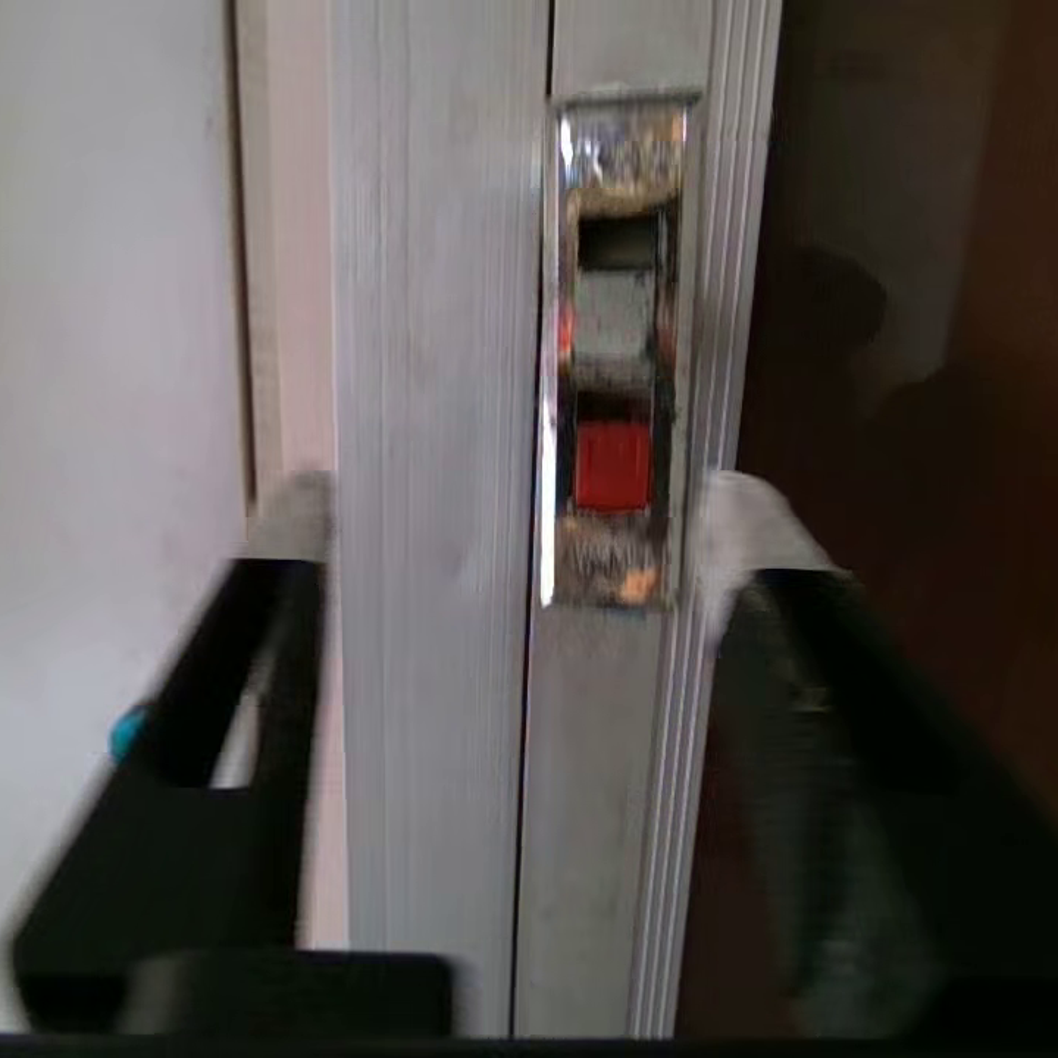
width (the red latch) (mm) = 11
